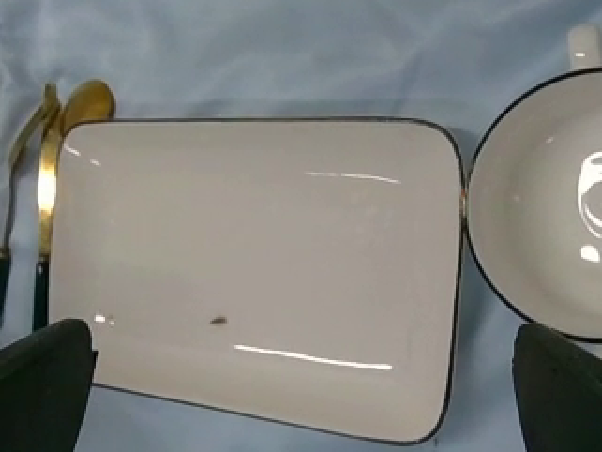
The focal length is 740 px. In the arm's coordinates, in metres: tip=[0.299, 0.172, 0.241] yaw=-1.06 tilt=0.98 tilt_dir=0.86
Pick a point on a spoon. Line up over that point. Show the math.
Spoon: pixel (92, 100)
Spot straight below the gripper: (508, 300)
Offset right in the picture: about -0.268 m
Offset up in the picture: about 0.116 m
Picture right, in the arm's axes = (cos(yaw), sin(yaw)) = (cos(-1.06), sin(-1.06)) = (0.489, -0.872)
Picture up, in the arm's axes = (-sin(yaw), cos(yaw)) = (0.872, 0.489)
Move = offset right * picture right + offset up * picture up = -0.268 * (0.489, -0.872) + 0.116 * (0.872, 0.489) = (-0.030, 0.290) m
New position = tip + move = (0.299, 0.172) + (-0.030, 0.290) = (0.269, 0.462) m
Distance to move = sqrt((-0.030)^2 + 0.290^2) = 0.292 m
Already lined up (within 0.02 m)? 0.292 >= 0.02, so no
